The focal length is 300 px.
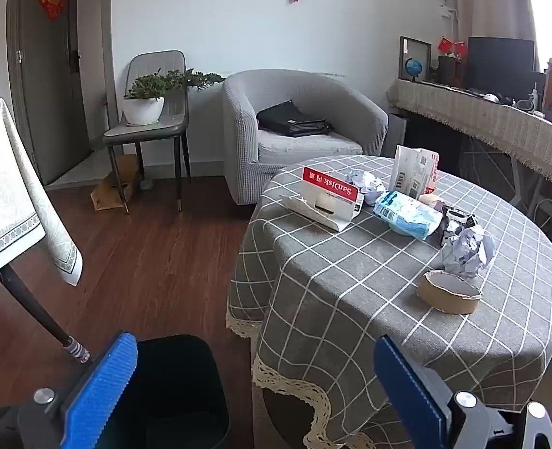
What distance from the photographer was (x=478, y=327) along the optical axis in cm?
20.3

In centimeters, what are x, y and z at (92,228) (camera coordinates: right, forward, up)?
(-91.4, 129.5, -0.6)

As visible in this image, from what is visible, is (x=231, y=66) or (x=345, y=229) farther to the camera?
(x=231, y=66)

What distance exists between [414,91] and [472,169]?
0.608 metres

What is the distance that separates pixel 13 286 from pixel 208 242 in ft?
2.678

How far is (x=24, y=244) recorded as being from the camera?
0.397 meters

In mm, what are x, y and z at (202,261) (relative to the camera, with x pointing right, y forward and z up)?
(-280, 1111, -139)

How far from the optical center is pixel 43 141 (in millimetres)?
1781

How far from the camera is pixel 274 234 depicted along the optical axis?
0.314 meters

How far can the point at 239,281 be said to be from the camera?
0.407 meters

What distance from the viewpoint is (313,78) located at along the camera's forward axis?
154.4 cm

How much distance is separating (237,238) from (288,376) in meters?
0.992

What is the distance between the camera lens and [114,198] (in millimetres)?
1517

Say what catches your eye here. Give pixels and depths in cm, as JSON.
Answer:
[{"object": "potted plant", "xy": [148, 98], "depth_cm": 123.9}, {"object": "dark bin", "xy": [170, 402], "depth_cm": 54.6}, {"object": "grey armchair", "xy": [344, 110], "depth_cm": 138.0}]

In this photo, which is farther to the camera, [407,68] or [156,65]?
[407,68]

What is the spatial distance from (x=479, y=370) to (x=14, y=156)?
0.722 m

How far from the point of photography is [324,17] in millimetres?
1453

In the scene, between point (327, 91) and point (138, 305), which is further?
point (327, 91)
